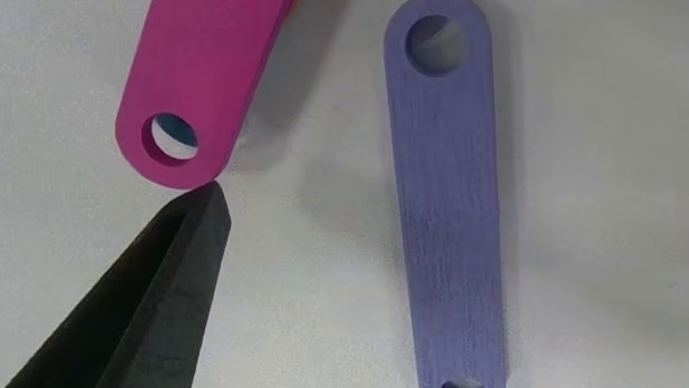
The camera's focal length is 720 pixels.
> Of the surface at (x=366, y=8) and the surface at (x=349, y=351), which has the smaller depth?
The surface at (x=366, y=8)
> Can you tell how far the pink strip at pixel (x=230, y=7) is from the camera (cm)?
12.0 cm
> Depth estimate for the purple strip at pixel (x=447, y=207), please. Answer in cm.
13.2 cm
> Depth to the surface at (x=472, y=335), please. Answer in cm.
14.1 cm
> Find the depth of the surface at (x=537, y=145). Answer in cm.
12.9 cm
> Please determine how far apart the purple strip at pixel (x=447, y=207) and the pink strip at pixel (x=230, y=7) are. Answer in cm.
5.0 cm
